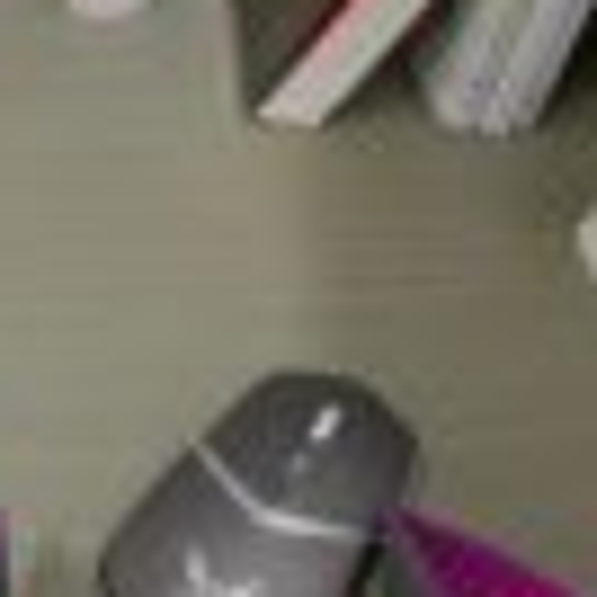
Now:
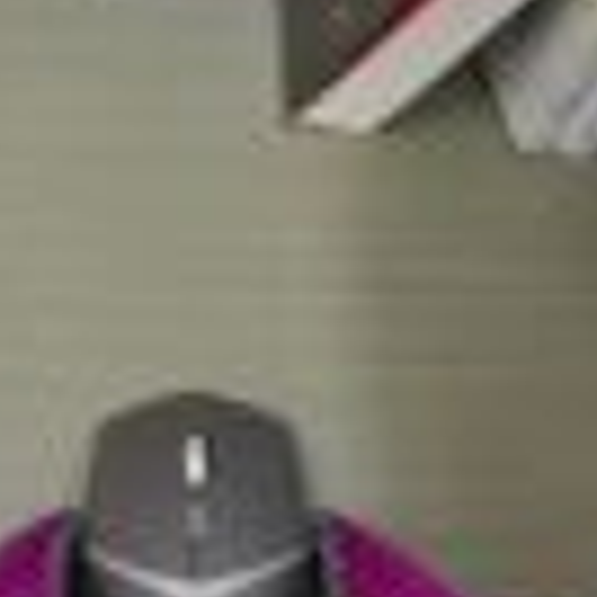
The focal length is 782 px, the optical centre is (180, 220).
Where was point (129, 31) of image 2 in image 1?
[110, 62]
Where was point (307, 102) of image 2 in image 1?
[262, 99]
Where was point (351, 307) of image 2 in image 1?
[309, 251]
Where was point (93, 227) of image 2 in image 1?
[87, 204]
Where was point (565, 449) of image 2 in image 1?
[507, 350]
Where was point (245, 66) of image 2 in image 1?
[209, 84]
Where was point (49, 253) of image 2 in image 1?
[51, 225]
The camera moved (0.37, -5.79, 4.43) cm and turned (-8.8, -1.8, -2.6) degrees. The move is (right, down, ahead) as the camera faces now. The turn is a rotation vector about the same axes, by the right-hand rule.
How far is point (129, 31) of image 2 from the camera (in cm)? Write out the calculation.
Match in image 1: (110, 62)
Lens distortion: small
Without the rotation = (110, 62) rotated by (8.8, 1.8, 2.6) degrees = (143, -70)
Disparity in y = -70 - 31 = -101 px
Pixels from centre = -70 - 220 = -290 px
Depth = (focal length * move down - pixels from centre * move ahead) / disparity = (782 * (-5.79) - (-290) * 4.43) / (-101) = (-4527.78 - (-1284.7)) / (-101) = -3243.08 / (-101) = 32.1 cm
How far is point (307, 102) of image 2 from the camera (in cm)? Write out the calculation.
Match in image 1: (262, 99)
Lens distortion: small
Without the rotation = (262, 99) rotated by (8.8, 1.8, 2.6) degrees = (299, -24)
Disparity in y = -24 - 102 = -126 px
Pixels from centre = -24 - 220 = -244 px
Depth = (focal length * move down - pixels from centre * move ahead) / disparity = (782 * (-5.79) - (-244) * 4.43) / (-126) = (-4527.78 - (-1080.92)) / (-126) = -3446.86 / (-126) = 27.4 cm
